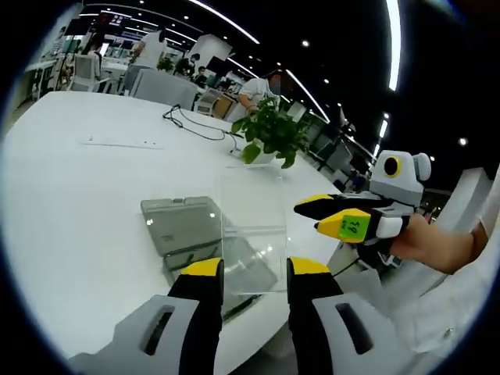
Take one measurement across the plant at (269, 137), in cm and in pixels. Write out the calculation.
Real span ~ 28.4 cm
Edges: (245, 117), (295, 159)
Span in the image = sqrt((295 - 245)**2 + (159 - 117)**2) = 65 px
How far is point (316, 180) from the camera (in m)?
1.305
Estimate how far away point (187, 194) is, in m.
0.379
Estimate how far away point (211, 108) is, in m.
2.797
